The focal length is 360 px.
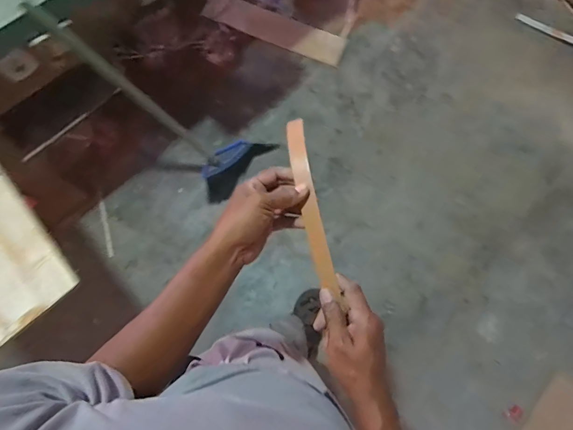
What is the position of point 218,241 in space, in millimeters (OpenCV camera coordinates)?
(-78, 30, 407)

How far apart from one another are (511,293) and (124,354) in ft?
5.051

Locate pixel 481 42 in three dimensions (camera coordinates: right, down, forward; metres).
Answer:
(1.166, -1.032, 2.145)

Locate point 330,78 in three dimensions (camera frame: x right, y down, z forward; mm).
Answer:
(222, -683, 1800)

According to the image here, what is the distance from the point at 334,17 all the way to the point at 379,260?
1332 millimetres

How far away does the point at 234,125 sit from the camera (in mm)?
2045

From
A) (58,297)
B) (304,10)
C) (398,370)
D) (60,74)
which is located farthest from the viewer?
(304,10)

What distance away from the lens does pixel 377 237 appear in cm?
155.4

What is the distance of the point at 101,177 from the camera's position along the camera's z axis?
1.657 m

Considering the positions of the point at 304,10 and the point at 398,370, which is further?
the point at 304,10

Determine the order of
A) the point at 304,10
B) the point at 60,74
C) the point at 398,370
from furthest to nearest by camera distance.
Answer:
the point at 304,10
the point at 398,370
the point at 60,74

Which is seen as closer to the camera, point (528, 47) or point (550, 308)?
point (550, 308)

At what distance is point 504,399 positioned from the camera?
1346 mm

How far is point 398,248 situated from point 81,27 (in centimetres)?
139.8

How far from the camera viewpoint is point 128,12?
3.918 ft

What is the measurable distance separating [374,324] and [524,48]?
7.608 ft

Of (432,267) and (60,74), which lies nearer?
(60,74)

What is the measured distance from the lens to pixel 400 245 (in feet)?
5.136

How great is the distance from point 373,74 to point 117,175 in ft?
4.371

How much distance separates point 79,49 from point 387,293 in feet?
4.528

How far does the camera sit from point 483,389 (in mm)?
1327

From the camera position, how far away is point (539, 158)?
1.760m

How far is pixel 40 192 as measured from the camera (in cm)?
154.9
